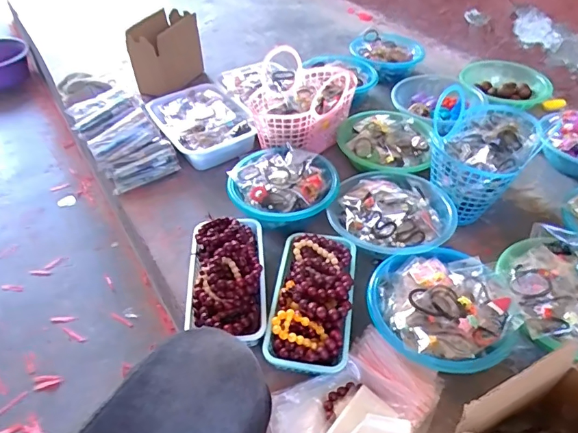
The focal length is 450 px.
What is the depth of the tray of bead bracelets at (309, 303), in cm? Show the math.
Opposite edges: (321, 235), (302, 372)
Physical span ≈ 22.7 cm
Span in pixels = √((321 − 302)² + (372 − 235)²) = 138 px
Depth = focal length × physical span / span in pixels = 450 × 22.7 / 138 = 74.0 cm
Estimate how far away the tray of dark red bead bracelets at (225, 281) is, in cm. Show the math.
Opposite edges: (248, 218), (239, 339)
Physical span ≈ 20.7 cm
Span in pixels = √((248 − 239)² + (339 − 218)²) = 121 px
Depth = focal length × physical span / span in pixels = 450 × 20.7 / 121 = 77.0 cm
